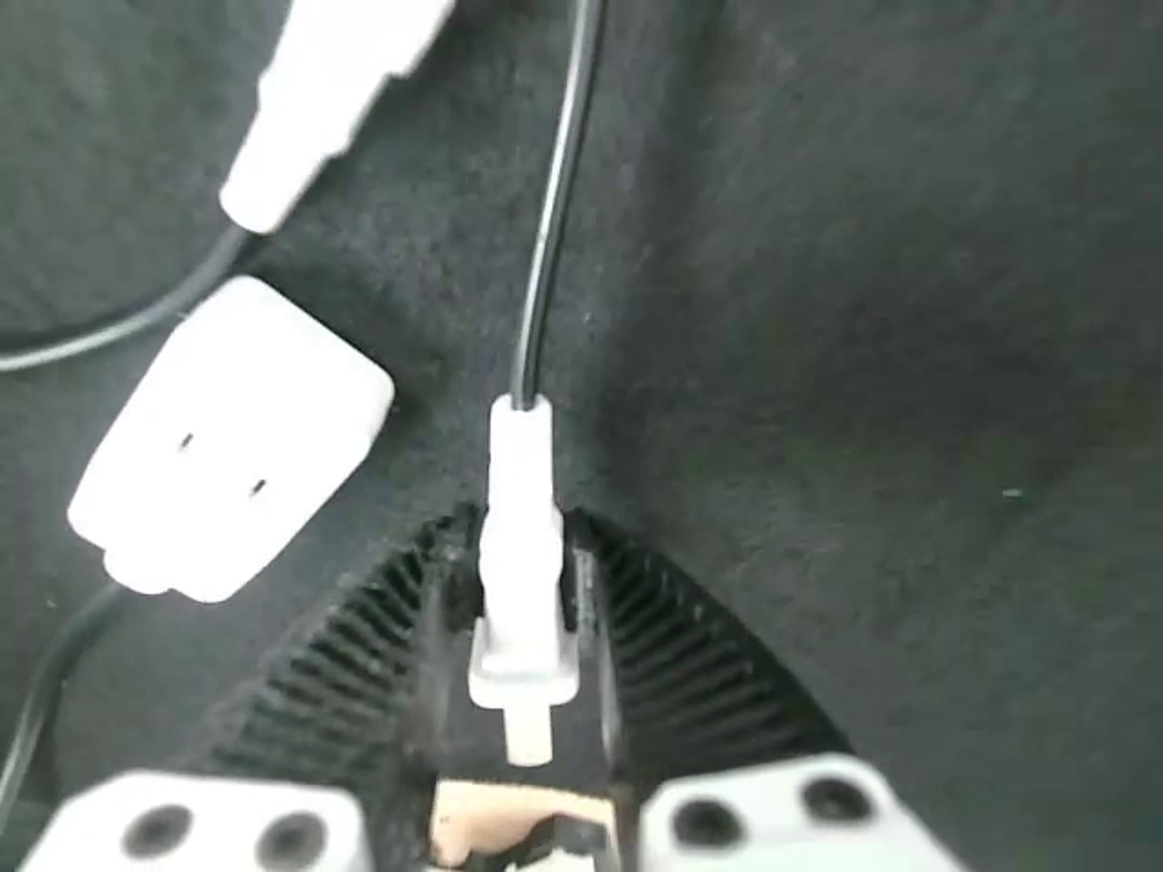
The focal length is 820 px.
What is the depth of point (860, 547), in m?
0.14
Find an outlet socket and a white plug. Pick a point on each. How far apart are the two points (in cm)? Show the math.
Outlet socket: at (228, 445), depth ≈ 11.7 cm
White plug: at (524, 464), depth ≈ 11.8 cm
Offset in the image plane ≈ 4.2 cm
Depth offset = 11.8 − 11.7 = 0.1 cm
Distance = √(offset in the image plane² + depth offset²) = √(4.2² + 0.1²) = 4.2 cm
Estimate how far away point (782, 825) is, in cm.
7.4
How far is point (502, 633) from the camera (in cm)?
11.9
